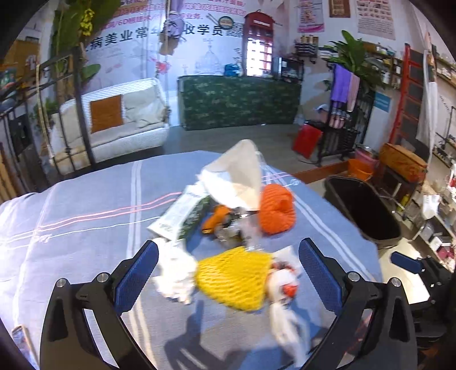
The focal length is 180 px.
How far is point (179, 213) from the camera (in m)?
0.233
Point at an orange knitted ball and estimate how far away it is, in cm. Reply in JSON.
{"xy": [276, 215], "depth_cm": 24.6}
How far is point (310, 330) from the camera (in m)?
0.126
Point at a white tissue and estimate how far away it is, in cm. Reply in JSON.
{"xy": [174, 283], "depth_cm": 16.4}
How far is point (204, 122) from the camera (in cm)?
214.1
